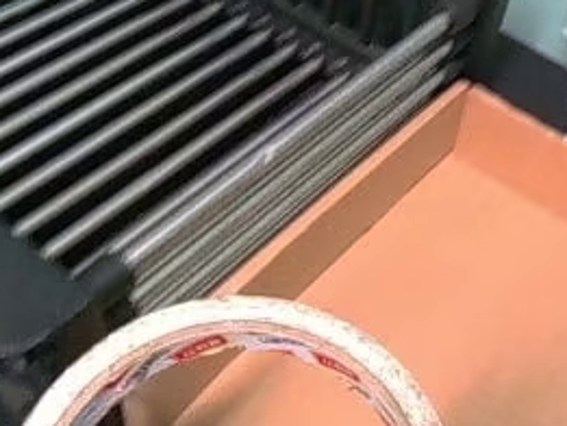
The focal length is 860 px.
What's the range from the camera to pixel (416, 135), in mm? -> Around 345 millimetres.
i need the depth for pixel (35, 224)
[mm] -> Around 335 millimetres.
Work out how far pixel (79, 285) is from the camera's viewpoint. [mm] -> Around 226 millimetres.
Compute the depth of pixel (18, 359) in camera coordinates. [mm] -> Around 213 millimetres.
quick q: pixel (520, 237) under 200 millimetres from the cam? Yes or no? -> No.
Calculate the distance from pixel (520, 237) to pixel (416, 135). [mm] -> Around 65 millimetres.
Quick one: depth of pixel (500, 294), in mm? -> Around 338 millimetres.
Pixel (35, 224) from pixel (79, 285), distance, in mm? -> Around 117 millimetres.
